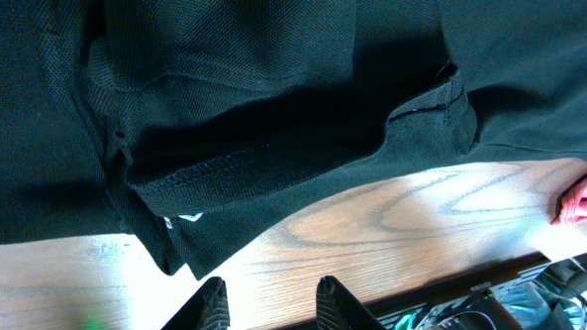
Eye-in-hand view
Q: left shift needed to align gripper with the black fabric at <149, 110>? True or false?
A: true
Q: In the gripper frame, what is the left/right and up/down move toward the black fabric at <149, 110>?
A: left: 5.2 cm, up: 3.8 cm
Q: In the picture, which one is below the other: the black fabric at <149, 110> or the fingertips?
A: the fingertips
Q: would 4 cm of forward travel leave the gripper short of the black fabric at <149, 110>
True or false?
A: true
